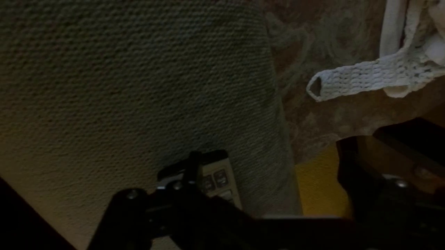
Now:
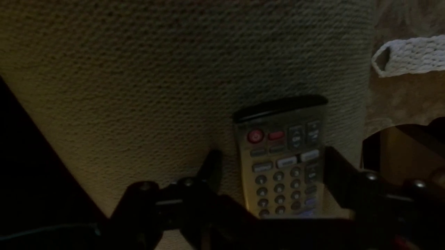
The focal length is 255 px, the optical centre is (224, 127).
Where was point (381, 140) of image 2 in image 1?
[358, 144]
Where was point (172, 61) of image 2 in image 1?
[102, 144]
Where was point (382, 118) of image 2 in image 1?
[329, 134]
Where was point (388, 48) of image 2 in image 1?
[319, 78]
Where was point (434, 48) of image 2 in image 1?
[359, 73]
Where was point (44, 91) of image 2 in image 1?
[9, 170]
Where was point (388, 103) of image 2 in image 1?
[331, 121]
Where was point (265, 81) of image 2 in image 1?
[178, 146]
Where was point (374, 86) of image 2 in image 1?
[315, 109]
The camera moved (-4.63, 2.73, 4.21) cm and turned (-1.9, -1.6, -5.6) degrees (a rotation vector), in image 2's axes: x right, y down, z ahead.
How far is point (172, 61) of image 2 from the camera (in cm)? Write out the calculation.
Match in image 1: (102, 144)
Lens distortion: small
Without the rotation = (102, 144) rotated by (1.9, 1.6, 5.6) degrees = (110, 124)
Parallax in y = 124 - 61 = 63 px
Pixels from centre = 124 - 127 = -3 px
Depth = (focal length × move down - pixels from centre × move ahead) / parallax = (255 × 2.73 - (-3) × 4.21) / 63 = (696.15 - (-12.63)) / 63 = 708.78 / 63 = 11.3 cm
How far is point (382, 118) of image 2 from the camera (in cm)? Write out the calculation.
Match in image 1: (329, 134)
Lens distortion: small
Without the rotation = (329, 134) rotated by (1.9, 1.6, 5.6) degrees = (337, 136)
Parallax in x = 337 - 382 = -45 px
Pixels from centre = 337 - 224 = 113 px
Depth = (focal length × move right - pixels from centre × move ahead) / parallax = (255 × (-4.63) - 113 × 4.21) / (-45) = (-1180.65 - 475.73) / (-45) = -1656.38 / (-45) = 36.8 cm
